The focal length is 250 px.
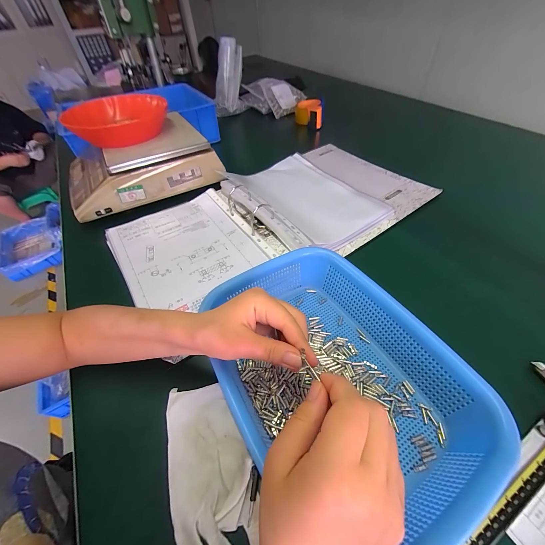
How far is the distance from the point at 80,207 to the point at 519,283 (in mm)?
759

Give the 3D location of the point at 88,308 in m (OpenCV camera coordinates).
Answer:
(-0.220, 0.044, 0.296)

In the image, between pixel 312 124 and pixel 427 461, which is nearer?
pixel 427 461

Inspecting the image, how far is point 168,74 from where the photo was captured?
3.715 feet

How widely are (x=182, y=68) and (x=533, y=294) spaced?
1.49 m

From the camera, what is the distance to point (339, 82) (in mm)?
1020

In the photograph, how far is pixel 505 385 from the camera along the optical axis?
29.6 cm

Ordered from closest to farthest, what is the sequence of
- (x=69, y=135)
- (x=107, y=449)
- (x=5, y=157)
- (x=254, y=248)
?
1. (x=107, y=449)
2. (x=254, y=248)
3. (x=69, y=135)
4. (x=5, y=157)

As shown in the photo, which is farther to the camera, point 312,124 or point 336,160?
point 312,124

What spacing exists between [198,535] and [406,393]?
0.25 metres

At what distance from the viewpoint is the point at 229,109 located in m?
0.86

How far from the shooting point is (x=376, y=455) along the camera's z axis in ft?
0.45

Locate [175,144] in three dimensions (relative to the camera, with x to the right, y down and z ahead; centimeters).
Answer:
(-19.9, -26.3, 50.8)

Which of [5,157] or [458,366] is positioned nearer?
[458,366]

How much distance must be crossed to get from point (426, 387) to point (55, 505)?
378 millimetres

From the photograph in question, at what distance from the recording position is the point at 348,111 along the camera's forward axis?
1052 mm

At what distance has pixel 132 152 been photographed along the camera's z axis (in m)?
0.48

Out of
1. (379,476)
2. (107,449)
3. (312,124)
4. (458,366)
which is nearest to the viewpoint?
(379,476)

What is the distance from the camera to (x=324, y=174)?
23.64 inches

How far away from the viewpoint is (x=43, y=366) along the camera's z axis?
0.858 feet

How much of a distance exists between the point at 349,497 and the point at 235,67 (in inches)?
43.66

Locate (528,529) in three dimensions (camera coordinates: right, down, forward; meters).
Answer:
(0.221, 0.222, 0.213)

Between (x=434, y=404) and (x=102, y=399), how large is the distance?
39.2cm
